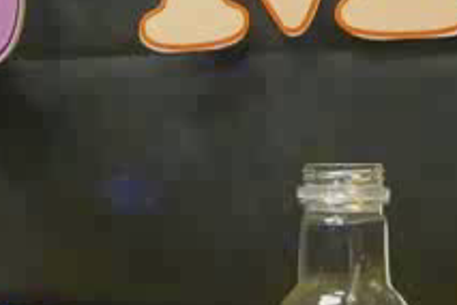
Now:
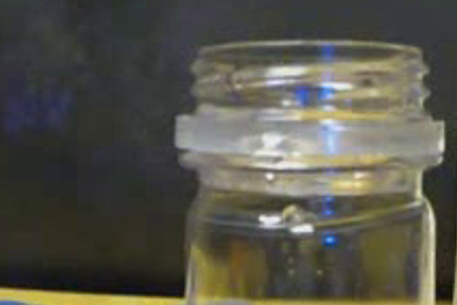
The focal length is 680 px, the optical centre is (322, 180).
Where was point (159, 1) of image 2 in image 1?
[260, 109]
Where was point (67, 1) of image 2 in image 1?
[192, 109]
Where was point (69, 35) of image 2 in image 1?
[195, 132]
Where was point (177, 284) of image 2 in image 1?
out of view
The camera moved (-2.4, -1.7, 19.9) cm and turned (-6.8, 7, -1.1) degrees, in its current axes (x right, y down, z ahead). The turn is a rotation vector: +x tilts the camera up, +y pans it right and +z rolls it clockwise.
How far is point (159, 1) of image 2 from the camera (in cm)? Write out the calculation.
Match in image 1: (260, 109)
Lens distortion: too large to triangulate
Estimated depth ≈ 51.8 cm
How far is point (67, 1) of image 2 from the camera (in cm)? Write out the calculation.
Match in image 1: (192, 109)
Lens distortion: too large to triangulate
Estimated depth ≈ 51.8 cm
